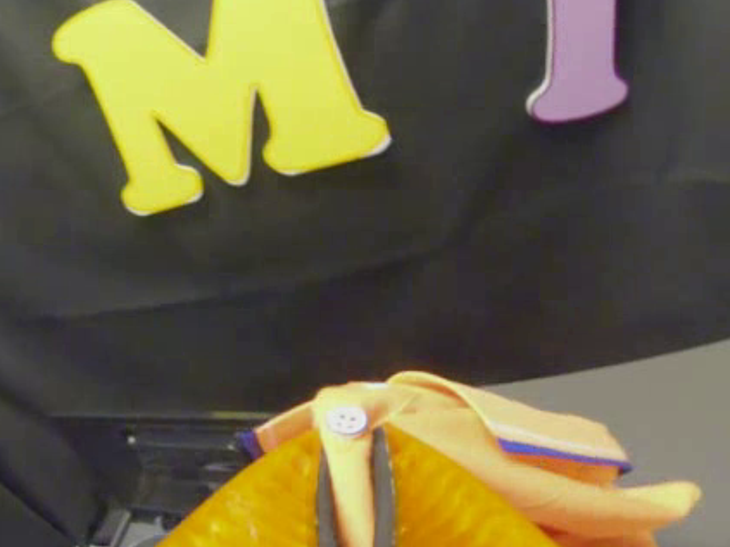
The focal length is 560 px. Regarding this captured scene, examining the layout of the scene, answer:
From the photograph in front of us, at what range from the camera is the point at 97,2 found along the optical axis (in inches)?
21.02

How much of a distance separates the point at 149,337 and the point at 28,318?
0.753 ft

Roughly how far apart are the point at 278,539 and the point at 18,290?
876mm

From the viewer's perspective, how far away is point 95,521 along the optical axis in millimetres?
1130

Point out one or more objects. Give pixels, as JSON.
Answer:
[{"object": "orange garment", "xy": [528, 470]}]

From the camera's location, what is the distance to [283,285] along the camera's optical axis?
75.5 cm

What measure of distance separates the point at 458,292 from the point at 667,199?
0.325m

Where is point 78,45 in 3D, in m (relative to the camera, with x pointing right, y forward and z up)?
(-0.356, 0.563, 0.310)

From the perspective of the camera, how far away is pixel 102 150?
25.48 inches

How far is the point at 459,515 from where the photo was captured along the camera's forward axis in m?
0.108

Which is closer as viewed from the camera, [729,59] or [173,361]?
[729,59]

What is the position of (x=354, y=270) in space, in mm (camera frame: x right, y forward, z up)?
(-14, 740, 5)

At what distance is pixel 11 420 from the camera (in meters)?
0.960

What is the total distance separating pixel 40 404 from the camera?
0.927m

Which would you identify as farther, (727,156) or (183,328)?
(183,328)

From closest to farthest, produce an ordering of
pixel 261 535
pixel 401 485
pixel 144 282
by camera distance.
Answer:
pixel 261 535, pixel 401 485, pixel 144 282

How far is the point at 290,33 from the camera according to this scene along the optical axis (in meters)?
0.560

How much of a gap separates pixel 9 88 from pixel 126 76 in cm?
19.2
